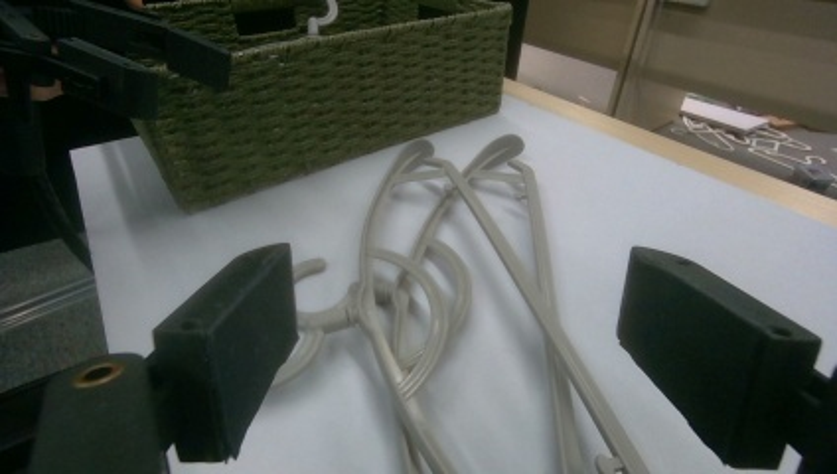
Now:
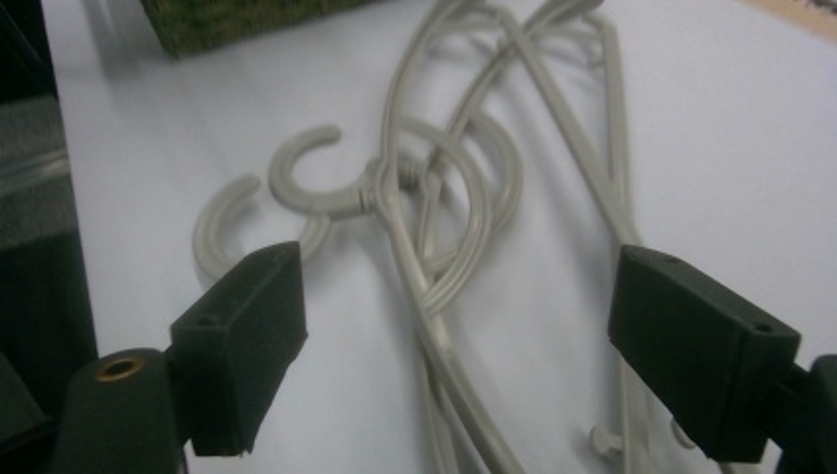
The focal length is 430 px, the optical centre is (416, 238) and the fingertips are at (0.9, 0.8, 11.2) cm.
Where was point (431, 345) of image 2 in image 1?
[409, 421]
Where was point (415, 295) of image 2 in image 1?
[393, 384]
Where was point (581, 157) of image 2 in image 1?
[511, 268]
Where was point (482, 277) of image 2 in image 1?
[445, 368]
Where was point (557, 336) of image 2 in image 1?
[509, 410]
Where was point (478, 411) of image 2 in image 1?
[449, 471]
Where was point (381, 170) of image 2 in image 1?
[361, 290]
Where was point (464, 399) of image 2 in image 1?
[438, 462]
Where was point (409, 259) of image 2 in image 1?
[387, 357]
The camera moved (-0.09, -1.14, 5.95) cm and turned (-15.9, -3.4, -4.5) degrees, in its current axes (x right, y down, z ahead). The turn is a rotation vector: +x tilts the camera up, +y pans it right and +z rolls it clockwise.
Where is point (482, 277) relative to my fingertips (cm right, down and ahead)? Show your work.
Same point in image 1: (445, 368)
Lens distortion: small
Without the rotation = (445, 368) rotated by (15.9, 3.4, 4.5) degrees = (464, 248)
Parallax in y = 248 - 277 = -29 px
Pixels from centre = 248 - 238 = 10 px
Depth = (focal length · move down - pixels from centre · move ahead) / parallax = (430 · (-1.14) - 10 · 5.95) / (-29) = (-490.2 - 59.5) / (-29) = -549.7 / (-29) = 19.0 cm
Right of the camera = (x - centre x) · depth / focal length = (482 - 416) · 19.0 / 430 = 2.9 cm
Down from the camera = (y - centre y) · depth / focal length = (277 - 238) · 19.0 / 430 = 1.7 cm
Offset = (right, down, depth) - fingertips = (2.9, 1.7, 19.0) - (0.9, 0.8, 11.2) = (2.0, 0.9, 7.8) cm
Between the fingers? no
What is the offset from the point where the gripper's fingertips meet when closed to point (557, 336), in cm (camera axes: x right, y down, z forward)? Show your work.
Same point in image 1: (509, 410)
Lens distortion: small
Without the rotation = (509, 410) rotated by (15.9, 3.4, 4.5) degrees = (520, 291)
Parallax in y = 291 - 336 = -45 px
Pixels from centre = 291 - 238 = 53 px
Depth = (focal length · move down - pixels from centre · move ahead) / parallax = (430 · (-1.14) - 53 · 5.95) / (-45) = (-490.2 - 315.35) / (-45) = -805.55 / (-45) = 17.9 cm
Right of the camera = (x - centre x) · depth / focal length = (557 - 416) · 17.9 / 430 = 5.9 cm
Down from the camera = (y - centre y) · depth / focal length = (336 - 238) · 17.9 / 430 = 4.1 cm
Offset = (right, down, depth) - fingertips = (5.9, 4.1, 17.9) - (0.9, 0.8, 11.2) = (5.0, 3.3, 6.7) cm
Between the fingers? no
